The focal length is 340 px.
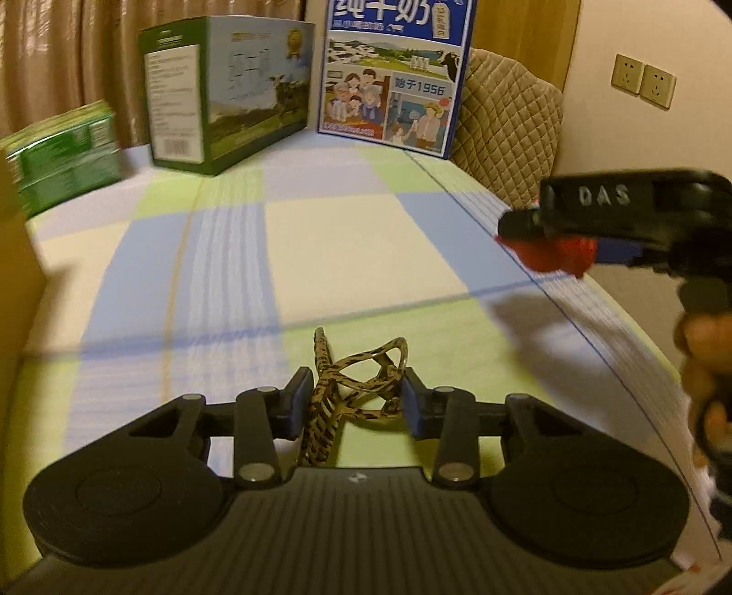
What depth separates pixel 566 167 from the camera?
0.742 m

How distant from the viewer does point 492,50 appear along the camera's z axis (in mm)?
549

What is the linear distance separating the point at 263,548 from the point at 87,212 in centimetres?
41.8

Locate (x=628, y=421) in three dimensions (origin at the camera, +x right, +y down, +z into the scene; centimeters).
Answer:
(19.3, 9.3, 17.3)

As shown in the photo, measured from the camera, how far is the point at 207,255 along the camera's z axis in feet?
0.864

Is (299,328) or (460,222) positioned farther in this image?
(460,222)

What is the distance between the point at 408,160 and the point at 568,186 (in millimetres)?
396

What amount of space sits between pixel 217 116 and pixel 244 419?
14.94 inches

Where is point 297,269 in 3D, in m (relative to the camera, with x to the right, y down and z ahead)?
(-0.047, -0.017, 0.261)

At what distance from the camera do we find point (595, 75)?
56.2cm

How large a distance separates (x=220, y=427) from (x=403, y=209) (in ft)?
1.007

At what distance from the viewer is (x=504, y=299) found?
0.261 m

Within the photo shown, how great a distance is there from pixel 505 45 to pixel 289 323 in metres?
0.740

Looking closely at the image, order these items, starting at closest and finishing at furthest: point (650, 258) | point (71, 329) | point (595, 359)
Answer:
point (650, 258), point (71, 329), point (595, 359)

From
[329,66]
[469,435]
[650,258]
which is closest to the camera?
[469,435]

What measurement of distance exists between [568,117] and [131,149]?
3.252 ft

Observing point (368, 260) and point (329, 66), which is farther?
point (329, 66)

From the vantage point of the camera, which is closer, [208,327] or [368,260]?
[208,327]

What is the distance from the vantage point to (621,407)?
18.2 cm

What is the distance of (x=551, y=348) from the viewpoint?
0.223 meters

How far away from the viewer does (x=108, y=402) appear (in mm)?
152

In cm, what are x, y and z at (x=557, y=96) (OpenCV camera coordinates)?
(47.0, -45.7, 60.6)

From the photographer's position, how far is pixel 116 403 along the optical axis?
15.3 centimetres
